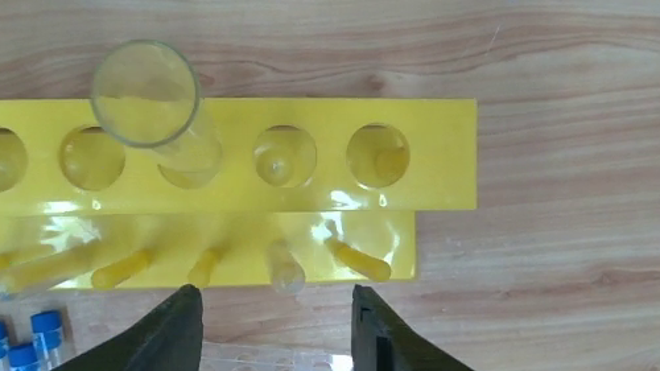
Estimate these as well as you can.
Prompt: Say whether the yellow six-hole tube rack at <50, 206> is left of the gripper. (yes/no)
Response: Yes.

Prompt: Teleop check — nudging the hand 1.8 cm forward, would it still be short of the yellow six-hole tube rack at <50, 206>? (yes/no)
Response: Yes.

